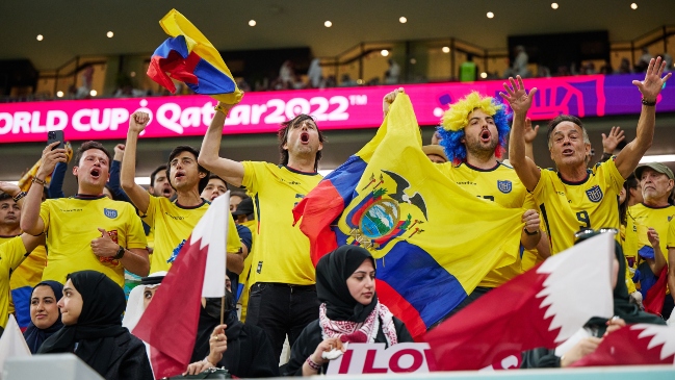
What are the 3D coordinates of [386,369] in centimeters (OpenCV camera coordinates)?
(21, 78, 386)

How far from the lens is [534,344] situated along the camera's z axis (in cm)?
336

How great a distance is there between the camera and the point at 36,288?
203 inches

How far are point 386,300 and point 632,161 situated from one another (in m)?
1.66

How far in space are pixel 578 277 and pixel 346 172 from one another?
2.33 metres

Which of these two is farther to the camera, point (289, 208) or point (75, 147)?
point (75, 147)

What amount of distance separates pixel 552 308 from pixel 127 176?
10.9 feet

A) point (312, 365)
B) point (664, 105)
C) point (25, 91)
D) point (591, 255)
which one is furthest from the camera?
point (25, 91)

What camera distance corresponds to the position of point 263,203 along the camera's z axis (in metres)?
5.38

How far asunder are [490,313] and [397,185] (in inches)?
74.9

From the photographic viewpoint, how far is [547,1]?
18.3 metres

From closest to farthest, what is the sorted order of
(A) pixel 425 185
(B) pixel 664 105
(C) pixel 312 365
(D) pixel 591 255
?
(D) pixel 591 255 → (C) pixel 312 365 → (A) pixel 425 185 → (B) pixel 664 105

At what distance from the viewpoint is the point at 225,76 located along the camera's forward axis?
18.0 ft

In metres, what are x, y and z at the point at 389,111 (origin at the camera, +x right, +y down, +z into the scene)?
(0.33, -0.49, 5.55)

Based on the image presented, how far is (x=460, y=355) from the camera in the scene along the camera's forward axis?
343 cm

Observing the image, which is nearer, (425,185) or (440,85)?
(425,185)

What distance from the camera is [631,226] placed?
639 centimetres

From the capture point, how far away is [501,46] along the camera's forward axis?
65.2ft

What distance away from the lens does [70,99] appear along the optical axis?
16156 millimetres

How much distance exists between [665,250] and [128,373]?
4098 millimetres

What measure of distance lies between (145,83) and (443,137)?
13.3m

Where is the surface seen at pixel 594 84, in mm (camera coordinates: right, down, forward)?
(4157, -1700, 14312)

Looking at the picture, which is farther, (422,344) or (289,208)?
(289,208)
